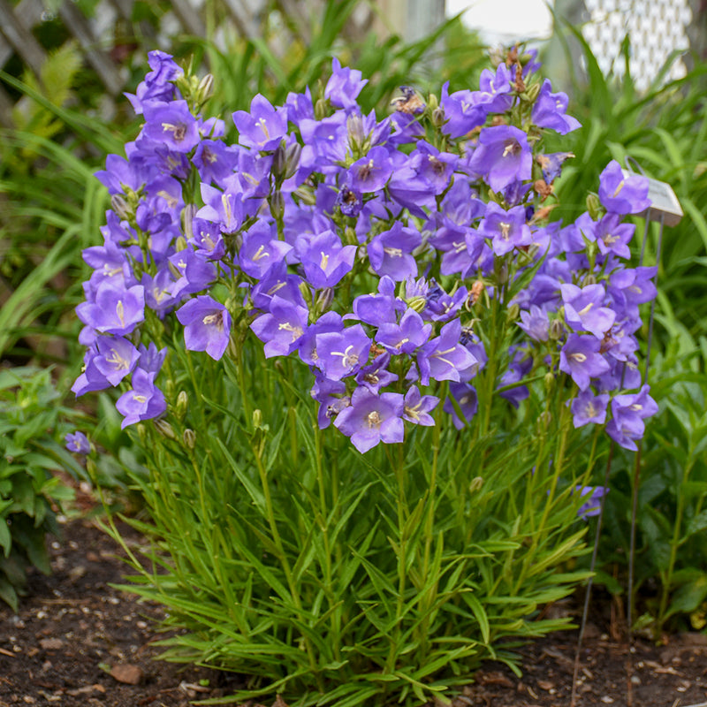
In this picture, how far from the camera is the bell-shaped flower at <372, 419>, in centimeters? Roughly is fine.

69

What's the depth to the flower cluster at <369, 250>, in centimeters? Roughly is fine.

74

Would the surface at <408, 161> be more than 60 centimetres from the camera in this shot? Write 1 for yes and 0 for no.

1

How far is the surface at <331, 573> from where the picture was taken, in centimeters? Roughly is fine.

78

